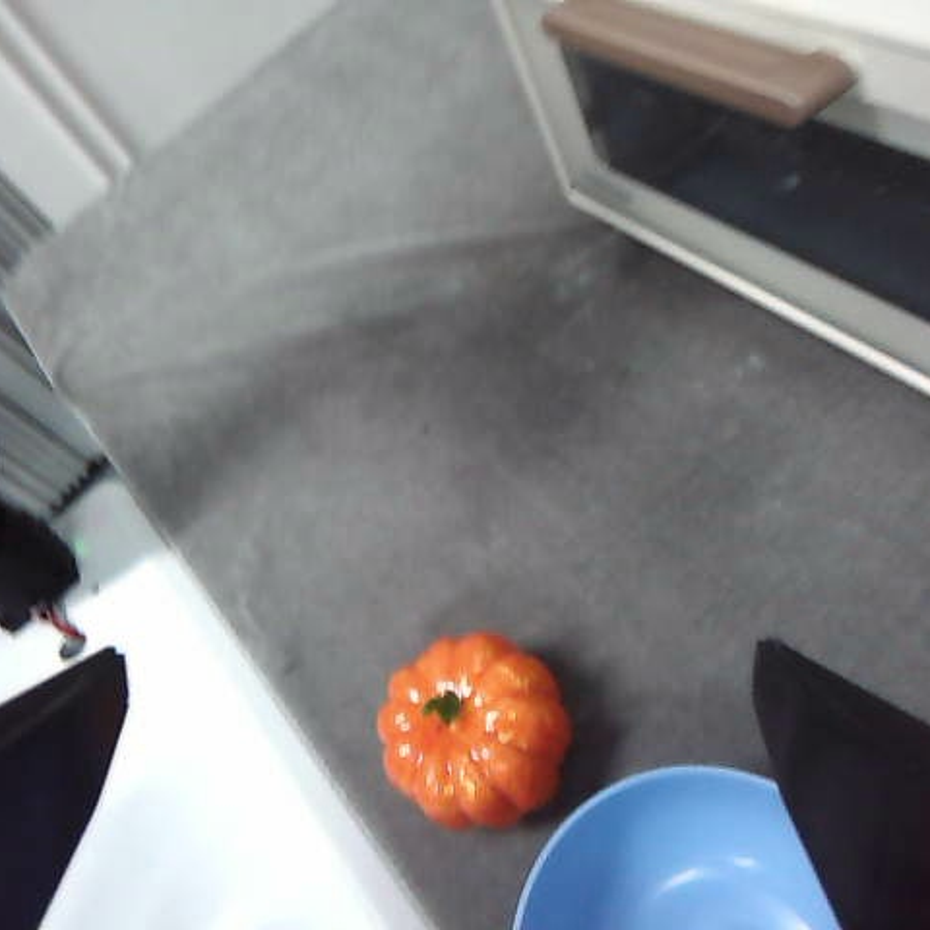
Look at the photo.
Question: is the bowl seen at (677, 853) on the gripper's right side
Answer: Yes.

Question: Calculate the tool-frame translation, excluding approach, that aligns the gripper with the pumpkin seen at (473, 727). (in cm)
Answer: Shift 1.3 centimetres to the right and 15.9 centimetres down.

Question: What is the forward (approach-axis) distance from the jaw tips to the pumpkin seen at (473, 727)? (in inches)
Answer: Still 7.5 inches.

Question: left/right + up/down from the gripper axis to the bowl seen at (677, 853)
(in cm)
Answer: To center the bowl seen at (677, 853) on the tool axis, the gripper moves 9.1 centimetres to the right and 19.1 centimetres down.

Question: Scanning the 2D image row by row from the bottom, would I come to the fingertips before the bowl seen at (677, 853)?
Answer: No.

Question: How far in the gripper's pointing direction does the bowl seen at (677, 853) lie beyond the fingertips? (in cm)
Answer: That'd be 15.6 centimetres.

